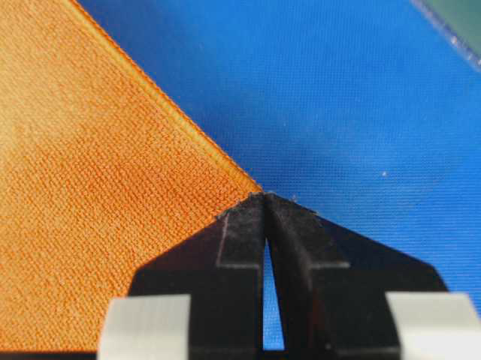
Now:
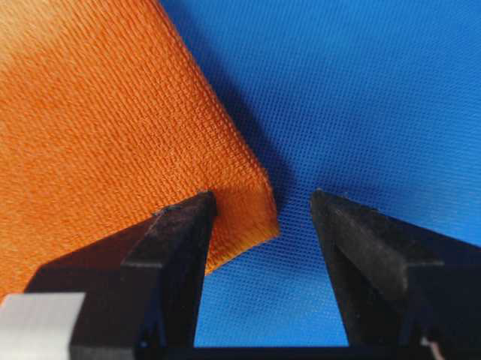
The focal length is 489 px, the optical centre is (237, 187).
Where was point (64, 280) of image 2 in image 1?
on the gripper
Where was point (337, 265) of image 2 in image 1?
on the gripper
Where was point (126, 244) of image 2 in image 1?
on the gripper
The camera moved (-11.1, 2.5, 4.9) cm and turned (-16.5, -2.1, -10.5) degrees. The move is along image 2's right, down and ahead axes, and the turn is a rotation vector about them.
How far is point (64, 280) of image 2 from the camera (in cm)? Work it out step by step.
Same point in image 1: it moves with the camera, so can't triangulate
Depth ≈ 8.3 cm
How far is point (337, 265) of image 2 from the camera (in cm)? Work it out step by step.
Same point in image 1: it moves with the camera, so can't triangulate
Depth ≈ 14.3 cm
